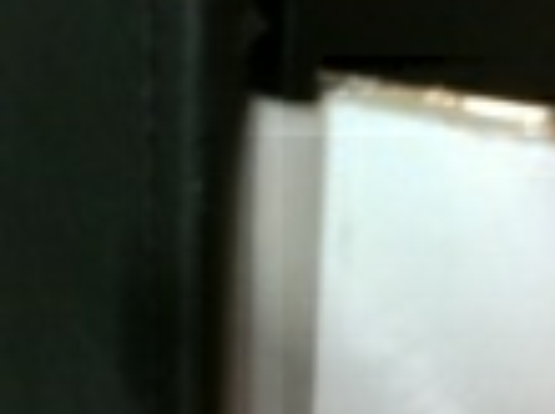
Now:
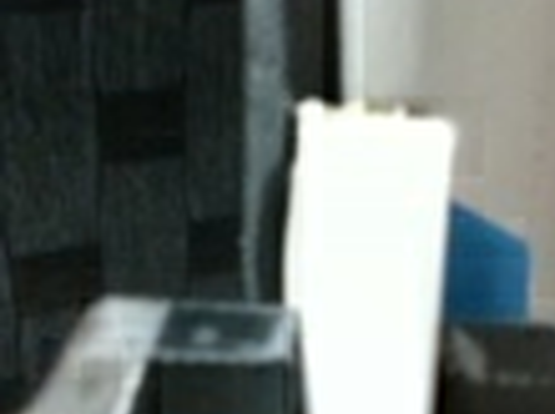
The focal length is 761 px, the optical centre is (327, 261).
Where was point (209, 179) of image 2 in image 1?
out of view
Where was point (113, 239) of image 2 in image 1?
out of view
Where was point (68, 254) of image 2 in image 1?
out of view
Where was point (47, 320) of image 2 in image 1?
out of view
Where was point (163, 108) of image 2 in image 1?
out of view
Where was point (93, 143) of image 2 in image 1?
out of view
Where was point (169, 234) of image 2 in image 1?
out of view
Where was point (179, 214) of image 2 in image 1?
out of view
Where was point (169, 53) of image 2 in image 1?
out of view
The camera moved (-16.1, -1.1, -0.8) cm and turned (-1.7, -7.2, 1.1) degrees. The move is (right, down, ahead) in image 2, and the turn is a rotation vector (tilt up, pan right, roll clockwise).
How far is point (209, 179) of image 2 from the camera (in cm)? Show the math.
Match in image 1: out of view, so can't triangulate
Depth ≈ 31.8 cm
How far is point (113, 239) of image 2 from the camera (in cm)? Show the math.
Match in image 1: out of view, so can't triangulate
Depth ≈ 31.0 cm
